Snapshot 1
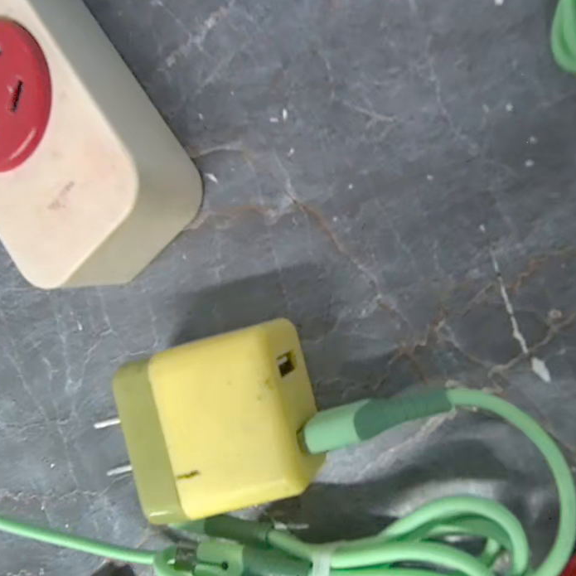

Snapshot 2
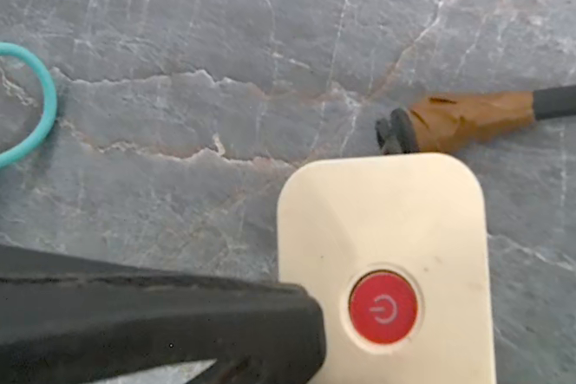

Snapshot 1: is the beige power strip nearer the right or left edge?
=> left
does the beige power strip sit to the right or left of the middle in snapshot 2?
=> right
